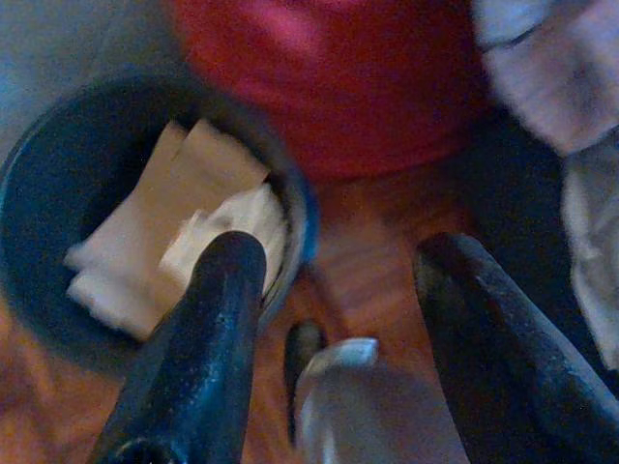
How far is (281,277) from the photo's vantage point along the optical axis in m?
0.36

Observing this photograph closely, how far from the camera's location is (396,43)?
1.054 ft

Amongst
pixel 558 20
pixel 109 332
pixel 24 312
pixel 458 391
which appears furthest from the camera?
pixel 109 332

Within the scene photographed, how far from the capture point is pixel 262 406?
61.6cm

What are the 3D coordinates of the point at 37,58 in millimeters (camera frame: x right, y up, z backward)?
(-283, 179, -402)

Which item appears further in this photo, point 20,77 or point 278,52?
point 20,77

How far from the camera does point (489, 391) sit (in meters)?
0.07

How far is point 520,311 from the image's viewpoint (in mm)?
67

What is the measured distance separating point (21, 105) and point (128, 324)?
279 millimetres

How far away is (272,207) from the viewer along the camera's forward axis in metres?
0.43

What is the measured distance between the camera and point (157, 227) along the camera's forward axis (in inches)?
20.38

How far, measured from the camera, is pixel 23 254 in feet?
1.32

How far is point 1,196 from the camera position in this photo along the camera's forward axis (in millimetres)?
367

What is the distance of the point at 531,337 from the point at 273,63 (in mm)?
308

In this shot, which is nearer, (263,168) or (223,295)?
(223,295)

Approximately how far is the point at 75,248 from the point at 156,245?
0.09 metres

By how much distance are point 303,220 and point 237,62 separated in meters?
0.15

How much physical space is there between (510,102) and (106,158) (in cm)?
41.7

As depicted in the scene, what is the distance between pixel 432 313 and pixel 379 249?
0.56 metres

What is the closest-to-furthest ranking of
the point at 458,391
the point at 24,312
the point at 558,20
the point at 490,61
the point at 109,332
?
the point at 458,391
the point at 558,20
the point at 490,61
the point at 24,312
the point at 109,332

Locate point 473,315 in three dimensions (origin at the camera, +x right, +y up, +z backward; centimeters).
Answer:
(3.0, -1.6, -7.2)

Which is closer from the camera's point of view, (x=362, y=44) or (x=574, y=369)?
(x=574, y=369)

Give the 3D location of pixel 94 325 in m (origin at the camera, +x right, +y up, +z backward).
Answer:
(-0.248, -0.108, -0.445)
